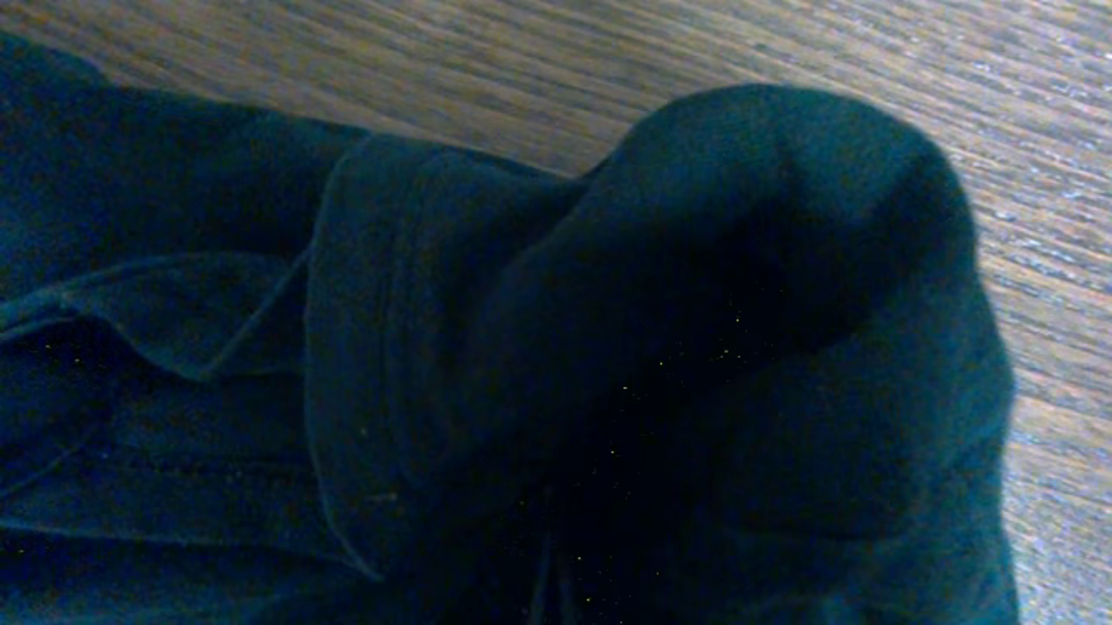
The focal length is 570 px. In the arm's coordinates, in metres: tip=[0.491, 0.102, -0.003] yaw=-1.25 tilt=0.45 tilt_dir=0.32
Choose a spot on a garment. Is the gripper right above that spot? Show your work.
Garment: at (414, 375)
Going straight down, the gripper lands at: (549, 516)
Error right in the image ≈ -0.022 m
Error up in the image ≈ 0.024 m
Image right, in the arm's axes = (cos(yaw), sin(yaw)) = (cos(-1.25), sin(-1.25)) = (0.315, -0.949)
Image up, in the arm's axes = (-sin(yaw), cos(yaw)) = (0.949, 0.315)
Move = error right × image right + error up × image up = -0.022 × (0.315, -0.949) + 0.024 × (0.949, 0.315) = (0.016, 0.028) m
Goal = tip + move = (0.491, 0.102) + (0.016, 0.028) = (0.507, 0.130) m
Distance to move = √(0.016² + 0.028²) = 0.032 m
Lined up (within 0.02 m)? 0.032 ≥ 0.02, so no
